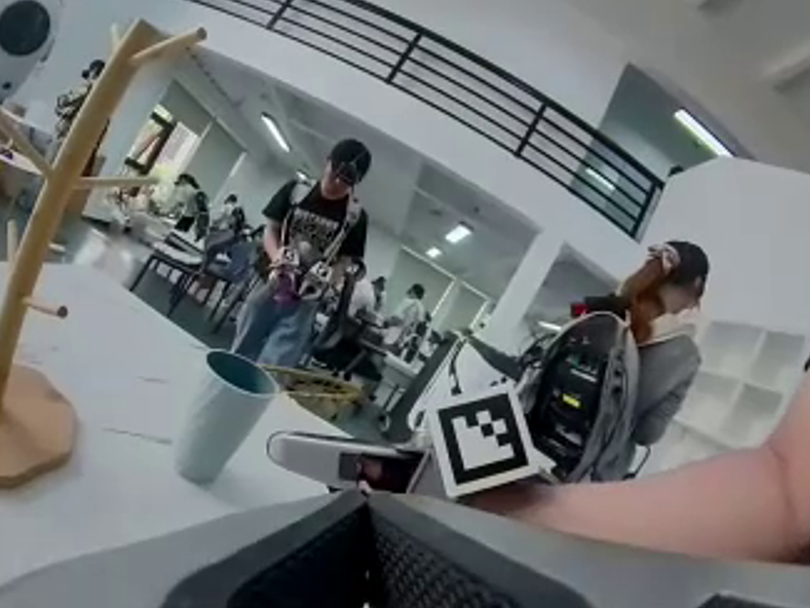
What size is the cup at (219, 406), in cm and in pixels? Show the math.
Actual span: about 13.3 cm
Edge pixels: (178, 467), (250, 362)
Span in the image = sqrt((250 - 178)^2 + (467 - 362)^2) = 127 px
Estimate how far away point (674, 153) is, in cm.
320.3
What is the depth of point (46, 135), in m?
2.61
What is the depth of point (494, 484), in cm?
22.7
